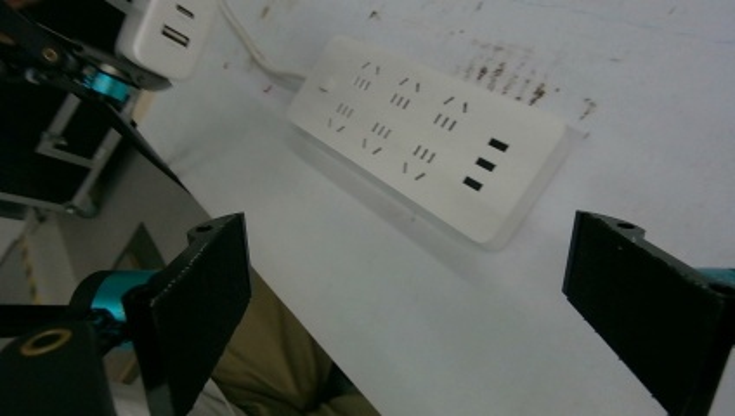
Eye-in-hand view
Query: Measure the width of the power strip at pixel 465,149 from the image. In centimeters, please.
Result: 8.2 cm
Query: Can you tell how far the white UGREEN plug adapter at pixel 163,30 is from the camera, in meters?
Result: 0.179 m
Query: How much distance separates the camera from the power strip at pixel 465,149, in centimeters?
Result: 23.6 cm
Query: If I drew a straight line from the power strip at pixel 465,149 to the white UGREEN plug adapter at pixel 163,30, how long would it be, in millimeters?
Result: 176 mm
